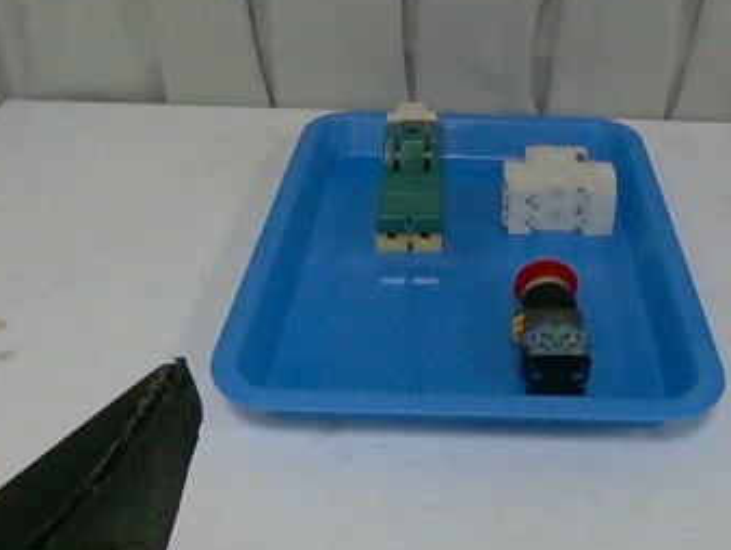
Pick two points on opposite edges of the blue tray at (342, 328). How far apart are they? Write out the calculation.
True span ~ 25.9 cm
Opposite edges: (252, 262), (689, 274)
Span in pixels = sqrt((689 - 252)**2 + (274 - 262)**2) = 437 px
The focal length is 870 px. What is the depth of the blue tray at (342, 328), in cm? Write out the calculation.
Depth = focal length * true span / span in pixels = 870 * 25.9 / 437 = 51.6 cm
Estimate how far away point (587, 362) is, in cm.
45.1
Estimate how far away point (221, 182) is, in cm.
65.2
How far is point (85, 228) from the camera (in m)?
0.603
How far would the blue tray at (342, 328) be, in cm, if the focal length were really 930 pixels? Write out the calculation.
Depth = focal length * true span / span in pixels = 930 * 25.9 / 437 = 55.1 cm
